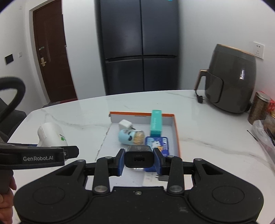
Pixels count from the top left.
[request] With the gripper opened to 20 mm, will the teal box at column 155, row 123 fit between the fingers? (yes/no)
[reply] No.
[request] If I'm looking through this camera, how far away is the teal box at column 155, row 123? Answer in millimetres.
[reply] 358 mm.
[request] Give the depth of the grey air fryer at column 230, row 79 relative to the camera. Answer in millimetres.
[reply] 417 mm.
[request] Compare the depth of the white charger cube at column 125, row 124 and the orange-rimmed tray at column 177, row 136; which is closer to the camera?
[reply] The orange-rimmed tray.
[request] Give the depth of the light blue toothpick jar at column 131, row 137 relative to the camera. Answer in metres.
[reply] 0.358 m.
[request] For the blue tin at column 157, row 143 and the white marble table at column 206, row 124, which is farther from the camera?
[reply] The white marble table.
